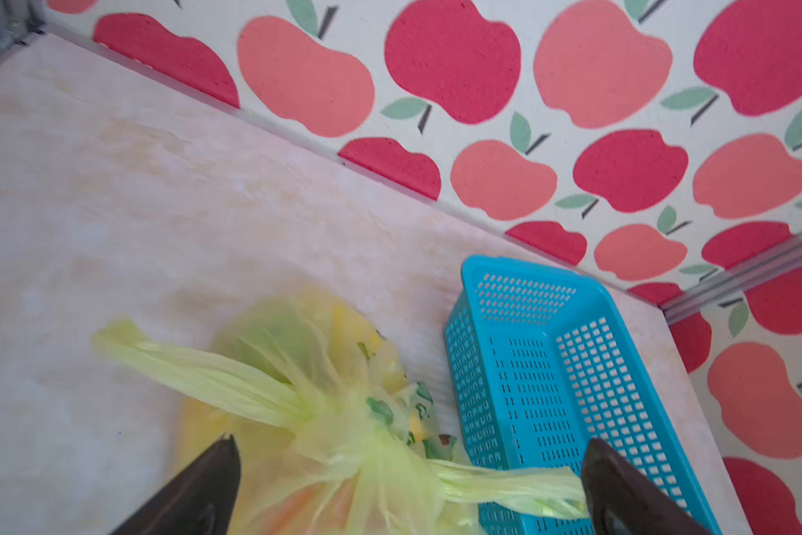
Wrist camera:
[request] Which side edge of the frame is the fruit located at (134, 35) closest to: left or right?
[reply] left
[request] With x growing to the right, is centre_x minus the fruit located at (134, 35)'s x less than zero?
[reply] no
